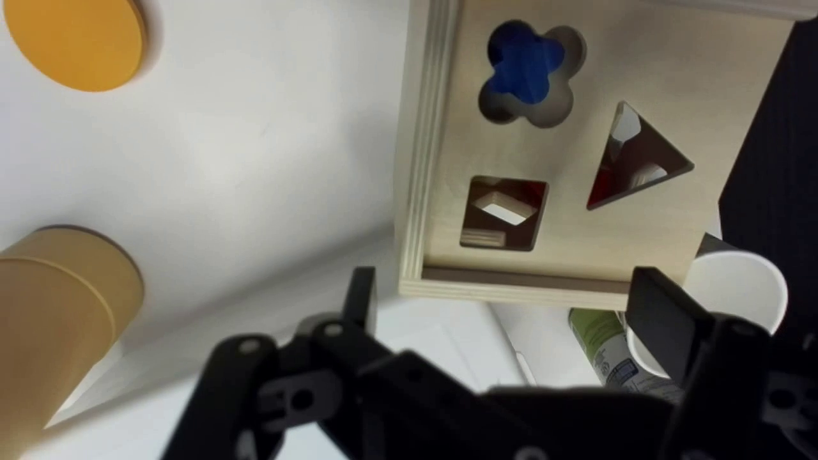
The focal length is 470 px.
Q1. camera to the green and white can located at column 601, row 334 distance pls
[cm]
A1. 34.6

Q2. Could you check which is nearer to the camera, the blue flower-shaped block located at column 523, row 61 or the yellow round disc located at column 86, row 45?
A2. blue flower-shaped block

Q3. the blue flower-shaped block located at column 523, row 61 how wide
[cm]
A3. 2.4

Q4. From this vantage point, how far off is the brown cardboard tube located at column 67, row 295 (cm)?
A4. 28.6

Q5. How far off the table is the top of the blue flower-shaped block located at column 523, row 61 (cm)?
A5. 13.4

